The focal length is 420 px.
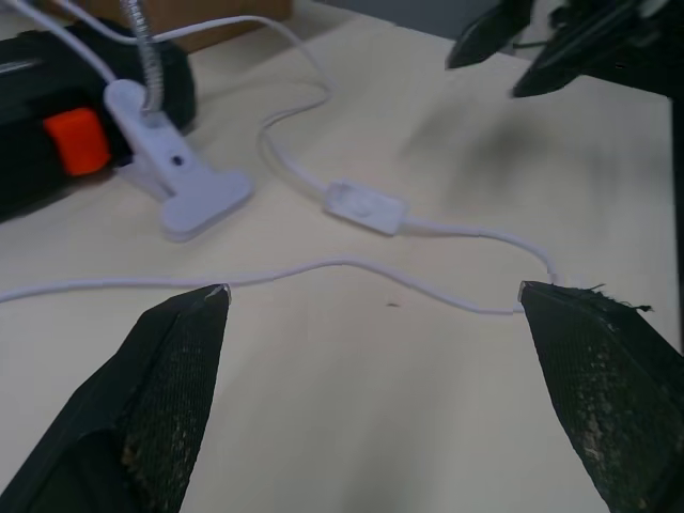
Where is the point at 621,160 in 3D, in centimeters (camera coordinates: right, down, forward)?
(27.0, -9.5, 40.3)

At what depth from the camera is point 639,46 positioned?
0.220m

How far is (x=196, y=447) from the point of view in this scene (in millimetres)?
78

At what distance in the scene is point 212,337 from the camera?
90 mm

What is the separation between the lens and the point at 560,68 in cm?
22.0

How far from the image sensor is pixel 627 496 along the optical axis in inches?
2.60

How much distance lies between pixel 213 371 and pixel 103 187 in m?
0.271

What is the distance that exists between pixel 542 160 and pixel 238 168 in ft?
0.892

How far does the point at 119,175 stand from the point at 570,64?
30.4cm

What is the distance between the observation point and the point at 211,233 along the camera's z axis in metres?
0.284

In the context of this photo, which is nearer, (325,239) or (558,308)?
(558,308)

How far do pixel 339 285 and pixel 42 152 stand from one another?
8.17 inches

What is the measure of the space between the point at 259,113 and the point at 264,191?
11.5 centimetres

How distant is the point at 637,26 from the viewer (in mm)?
212

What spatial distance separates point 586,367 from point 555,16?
0.255 metres

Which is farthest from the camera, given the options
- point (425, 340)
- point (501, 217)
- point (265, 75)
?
point (265, 75)

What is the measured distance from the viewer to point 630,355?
0.065 metres

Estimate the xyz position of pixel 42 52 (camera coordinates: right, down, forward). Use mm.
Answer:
(-206, -142, 286)

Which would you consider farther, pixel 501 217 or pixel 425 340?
pixel 501 217

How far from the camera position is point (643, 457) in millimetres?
63

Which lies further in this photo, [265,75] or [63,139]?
[265,75]

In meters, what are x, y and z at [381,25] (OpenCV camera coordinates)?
(0.057, -0.338, 0.605)

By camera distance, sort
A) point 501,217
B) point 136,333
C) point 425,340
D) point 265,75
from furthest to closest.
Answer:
point 265,75, point 501,217, point 425,340, point 136,333
